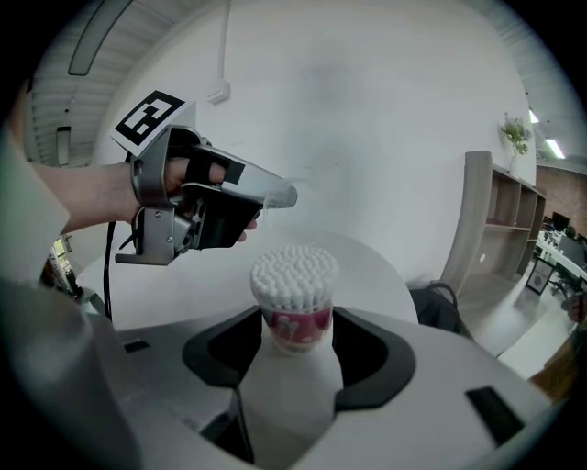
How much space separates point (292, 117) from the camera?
1.301 ft

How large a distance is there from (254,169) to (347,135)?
1.466ft

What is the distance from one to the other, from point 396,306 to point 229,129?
27.87 inches

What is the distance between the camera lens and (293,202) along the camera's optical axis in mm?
145

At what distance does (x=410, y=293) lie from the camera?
1.492 ft

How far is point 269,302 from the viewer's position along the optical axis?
0.237 feet

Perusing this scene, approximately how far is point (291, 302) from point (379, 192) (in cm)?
50.7

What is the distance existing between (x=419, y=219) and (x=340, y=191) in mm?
339

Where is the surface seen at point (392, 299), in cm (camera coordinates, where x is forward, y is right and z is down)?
(13.5, 11.4, 7.5)

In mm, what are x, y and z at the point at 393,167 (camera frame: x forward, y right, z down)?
(393, 339, -236)

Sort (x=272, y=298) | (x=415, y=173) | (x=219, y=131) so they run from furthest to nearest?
(x=219, y=131)
(x=415, y=173)
(x=272, y=298)

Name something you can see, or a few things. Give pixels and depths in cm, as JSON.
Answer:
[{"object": "lid", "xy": [282, 195], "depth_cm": 13.2}, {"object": "cotton swab container", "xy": [296, 285], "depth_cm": 7.3}]

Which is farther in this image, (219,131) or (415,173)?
(219,131)

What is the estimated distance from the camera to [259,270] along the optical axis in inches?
3.33

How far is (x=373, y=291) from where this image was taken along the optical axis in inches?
6.08

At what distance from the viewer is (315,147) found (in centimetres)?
42.3

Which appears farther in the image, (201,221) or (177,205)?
(201,221)

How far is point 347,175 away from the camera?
17.23 inches
